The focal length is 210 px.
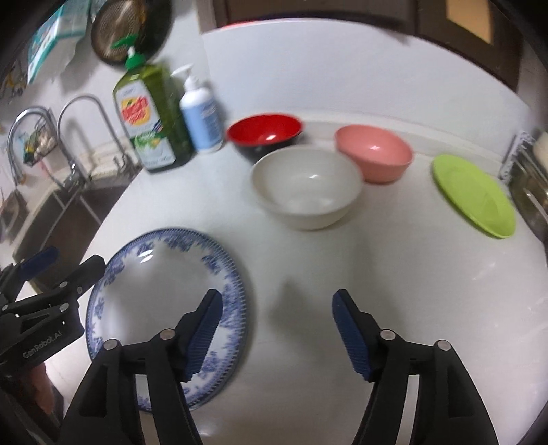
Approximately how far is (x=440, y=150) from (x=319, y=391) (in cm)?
48.3

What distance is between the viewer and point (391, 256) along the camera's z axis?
0.22 m

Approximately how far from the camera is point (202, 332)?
8.2 centimetres

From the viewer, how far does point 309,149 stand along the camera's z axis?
26.7 cm

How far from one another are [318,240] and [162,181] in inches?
12.03

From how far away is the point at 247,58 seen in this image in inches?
10.84

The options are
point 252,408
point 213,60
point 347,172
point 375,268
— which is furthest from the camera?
point 213,60

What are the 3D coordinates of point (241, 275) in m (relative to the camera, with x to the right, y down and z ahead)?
(-0.038, 0.042, 0.219)

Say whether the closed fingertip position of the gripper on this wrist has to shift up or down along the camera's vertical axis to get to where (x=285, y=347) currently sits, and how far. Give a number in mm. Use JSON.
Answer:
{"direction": "down", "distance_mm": 64}

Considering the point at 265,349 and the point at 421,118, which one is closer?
the point at 265,349

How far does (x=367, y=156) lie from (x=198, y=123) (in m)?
0.30

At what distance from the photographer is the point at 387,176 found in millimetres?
259

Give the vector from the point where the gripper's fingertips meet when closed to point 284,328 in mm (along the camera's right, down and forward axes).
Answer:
(6, 50, 52)

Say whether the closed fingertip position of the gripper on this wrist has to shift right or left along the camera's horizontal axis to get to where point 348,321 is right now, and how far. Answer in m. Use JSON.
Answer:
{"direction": "right", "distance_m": 0.032}

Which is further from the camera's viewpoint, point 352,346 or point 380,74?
point 380,74

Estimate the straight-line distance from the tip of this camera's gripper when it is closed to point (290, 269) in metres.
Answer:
0.09

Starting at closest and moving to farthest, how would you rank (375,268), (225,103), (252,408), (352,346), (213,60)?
(352,346) → (252,408) → (375,268) → (213,60) → (225,103)

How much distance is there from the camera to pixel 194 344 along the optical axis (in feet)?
0.23

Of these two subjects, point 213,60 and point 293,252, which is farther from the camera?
point 213,60

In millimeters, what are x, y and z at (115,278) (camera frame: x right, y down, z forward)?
(-212, 57, 213)

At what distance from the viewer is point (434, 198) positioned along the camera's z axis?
0.27 m

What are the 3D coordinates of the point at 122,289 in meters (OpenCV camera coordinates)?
(-0.196, 0.068, 0.207)

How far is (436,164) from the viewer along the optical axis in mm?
293

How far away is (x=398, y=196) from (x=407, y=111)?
0.20m

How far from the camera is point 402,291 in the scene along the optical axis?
0.619 ft

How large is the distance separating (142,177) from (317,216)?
37.9 centimetres

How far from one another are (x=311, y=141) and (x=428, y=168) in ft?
0.79
